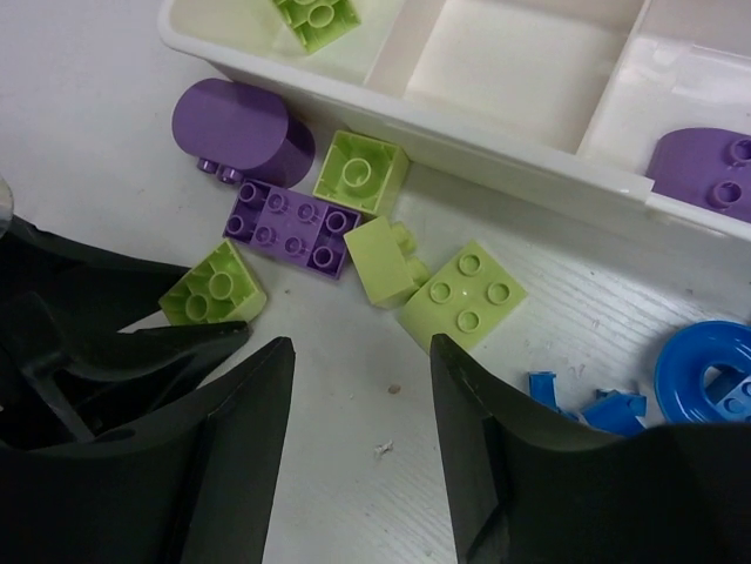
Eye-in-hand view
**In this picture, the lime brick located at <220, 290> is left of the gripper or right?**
Left.

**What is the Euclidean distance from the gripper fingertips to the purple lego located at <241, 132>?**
4.8 inches.

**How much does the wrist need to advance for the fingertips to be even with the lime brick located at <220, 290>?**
2.2 inches.

